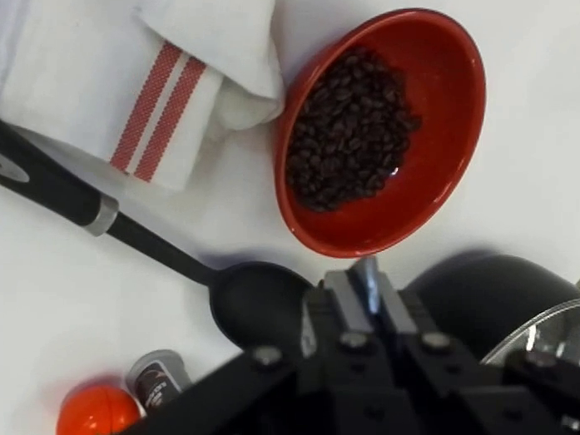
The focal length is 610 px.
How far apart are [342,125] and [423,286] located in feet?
0.691

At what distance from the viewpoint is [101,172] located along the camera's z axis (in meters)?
0.355

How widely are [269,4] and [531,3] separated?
0.253 metres

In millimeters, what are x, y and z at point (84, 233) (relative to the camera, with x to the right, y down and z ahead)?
(-127, 10, 369)

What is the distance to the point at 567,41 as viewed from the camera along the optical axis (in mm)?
524

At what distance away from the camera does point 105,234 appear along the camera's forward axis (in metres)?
0.378

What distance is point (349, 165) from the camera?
0.442m

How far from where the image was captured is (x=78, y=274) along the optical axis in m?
0.380

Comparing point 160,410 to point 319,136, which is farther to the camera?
point 319,136

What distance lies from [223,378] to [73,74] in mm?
246

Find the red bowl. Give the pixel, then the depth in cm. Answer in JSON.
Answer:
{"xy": [446, 112], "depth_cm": 43.3}

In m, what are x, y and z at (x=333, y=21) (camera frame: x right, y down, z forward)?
(0.027, -0.124, 0.396)

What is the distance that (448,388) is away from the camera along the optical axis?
4.47 inches

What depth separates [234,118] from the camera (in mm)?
362

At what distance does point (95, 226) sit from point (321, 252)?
0.484 ft

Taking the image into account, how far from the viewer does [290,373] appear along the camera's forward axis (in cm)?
11.5

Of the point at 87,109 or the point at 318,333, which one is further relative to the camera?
the point at 87,109

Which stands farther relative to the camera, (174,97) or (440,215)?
(440,215)
